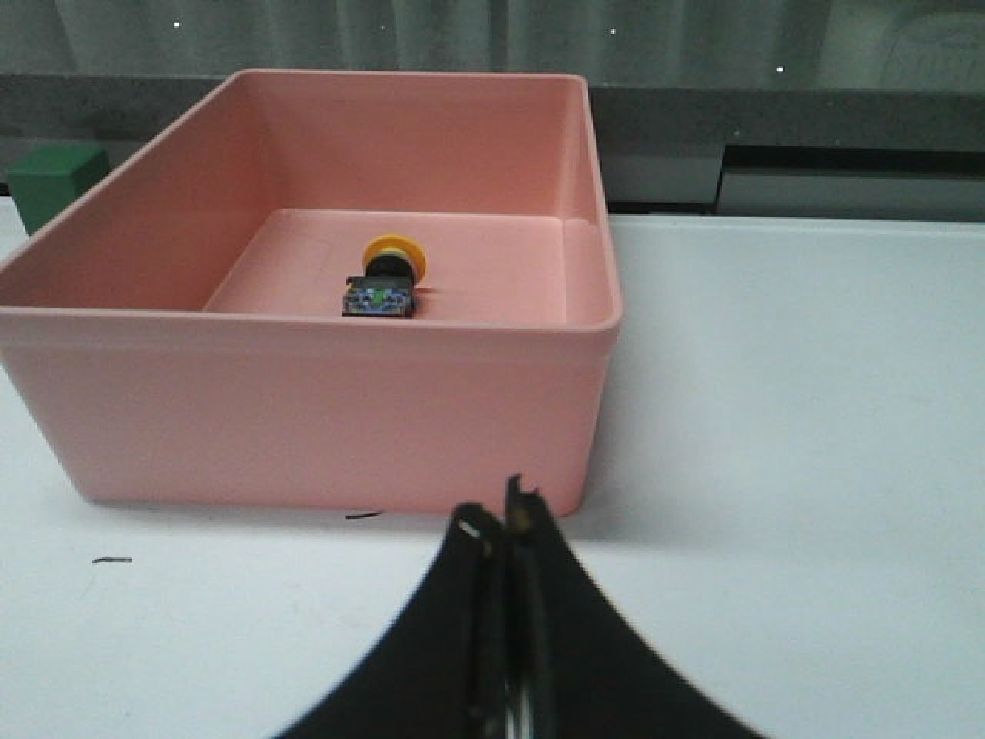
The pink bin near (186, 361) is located 0.198 m from the end effector's fingertips.
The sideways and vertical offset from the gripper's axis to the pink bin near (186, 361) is 0.114 m left and 0.030 m down.
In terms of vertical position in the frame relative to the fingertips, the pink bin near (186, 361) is further up.
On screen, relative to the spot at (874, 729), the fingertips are higher.
